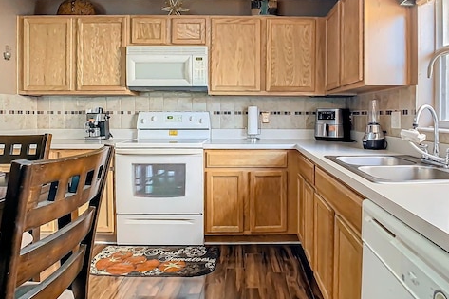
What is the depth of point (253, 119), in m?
3.205
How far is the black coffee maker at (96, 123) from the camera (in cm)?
315.0
